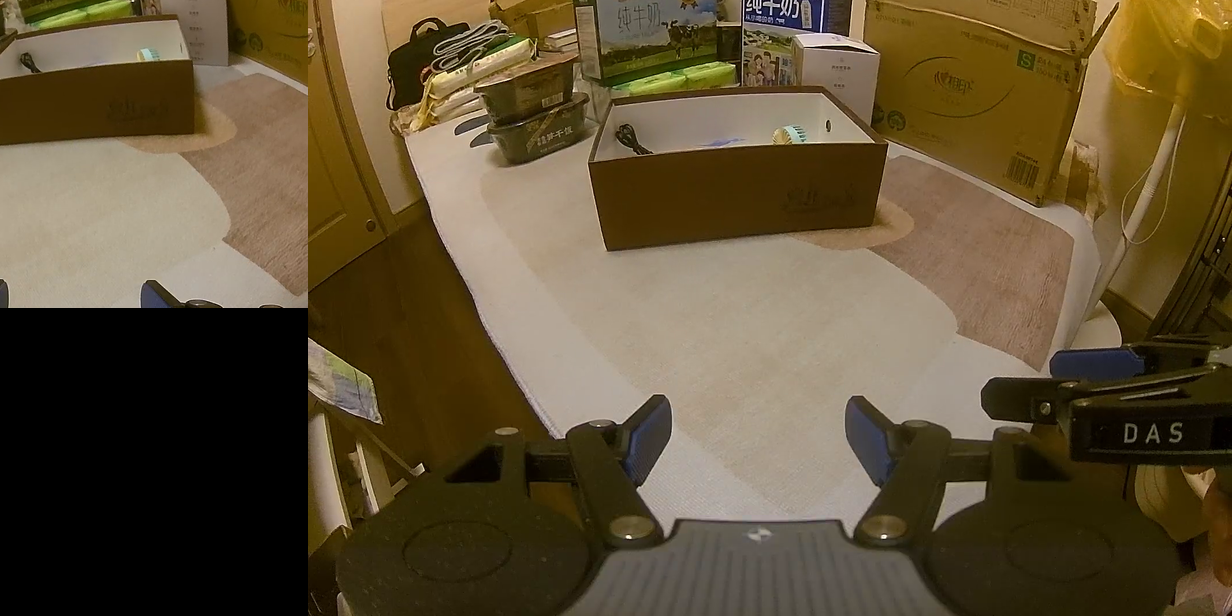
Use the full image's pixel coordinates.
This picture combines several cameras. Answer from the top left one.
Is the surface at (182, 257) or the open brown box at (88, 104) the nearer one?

Looking at the surface at (182, 257) and the open brown box at (88, 104), what sits nearer the lens is the surface at (182, 257).

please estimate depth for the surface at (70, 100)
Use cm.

The photo places the surface at (70, 100) at a depth of 47.6 centimetres.

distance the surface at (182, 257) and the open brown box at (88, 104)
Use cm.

The Euclidean distance from the surface at (182, 257) to the open brown box at (88, 104) measures 25.7 centimetres.

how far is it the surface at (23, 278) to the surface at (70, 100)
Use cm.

The distance separating the surface at (23, 278) and the surface at (70, 100) is roughly 26.1 centimetres.

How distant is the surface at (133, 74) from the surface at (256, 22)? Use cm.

The segment joining the surface at (256, 22) and the surface at (133, 74) has a length of 37.7 centimetres.

